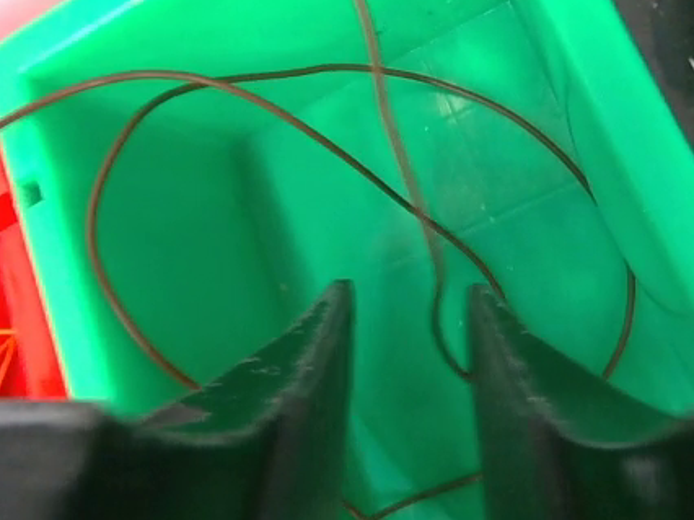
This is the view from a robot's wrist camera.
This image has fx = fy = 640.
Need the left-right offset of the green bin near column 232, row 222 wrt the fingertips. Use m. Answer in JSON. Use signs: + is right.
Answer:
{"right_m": -0.052}
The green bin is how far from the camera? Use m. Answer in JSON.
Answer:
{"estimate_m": 0.185}
